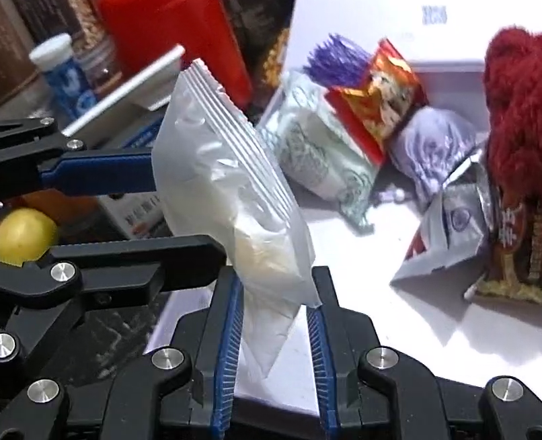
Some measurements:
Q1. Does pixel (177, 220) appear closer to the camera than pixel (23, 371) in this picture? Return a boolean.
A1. false

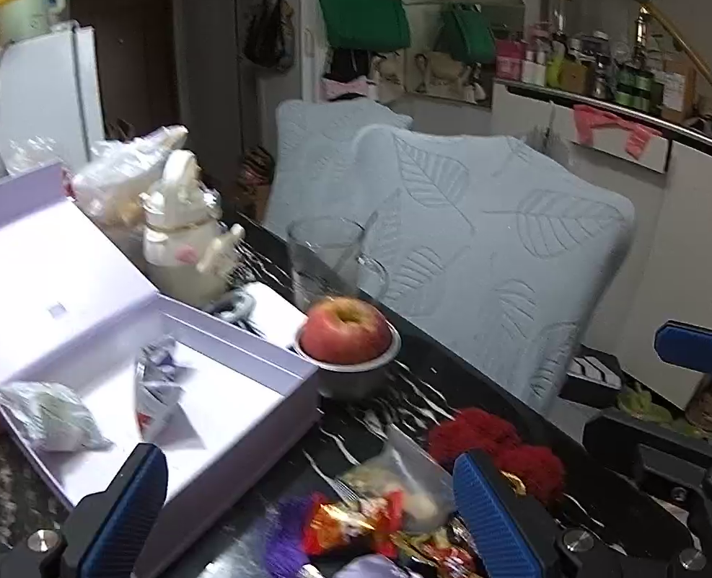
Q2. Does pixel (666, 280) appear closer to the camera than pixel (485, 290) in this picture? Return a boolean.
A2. false

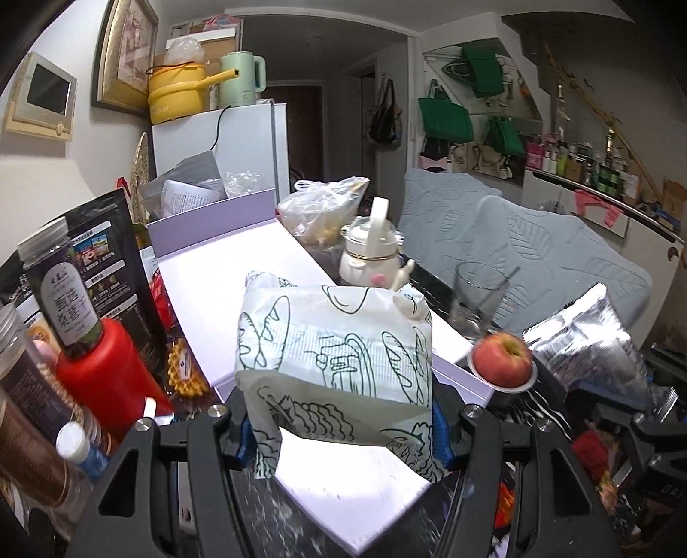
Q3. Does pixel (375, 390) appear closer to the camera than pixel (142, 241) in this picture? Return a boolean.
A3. true

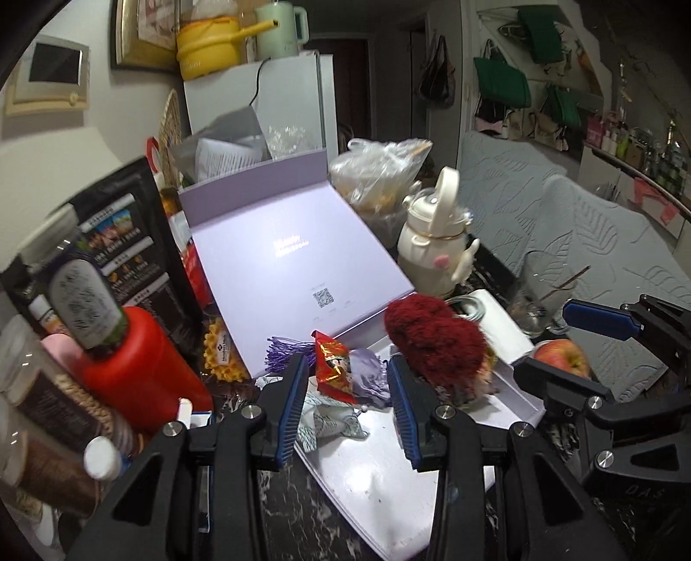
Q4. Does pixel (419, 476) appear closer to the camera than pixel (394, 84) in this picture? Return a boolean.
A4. true

